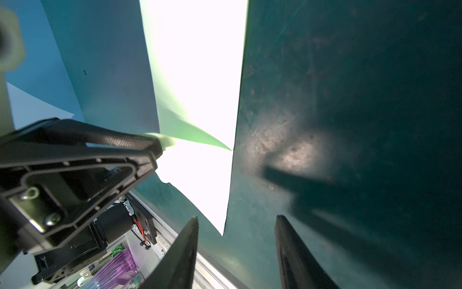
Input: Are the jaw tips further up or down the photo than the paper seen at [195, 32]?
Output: Down
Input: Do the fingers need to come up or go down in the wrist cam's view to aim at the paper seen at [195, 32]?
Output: Up
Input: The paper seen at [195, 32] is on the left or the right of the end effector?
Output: Left
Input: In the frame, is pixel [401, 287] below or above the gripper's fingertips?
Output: Below
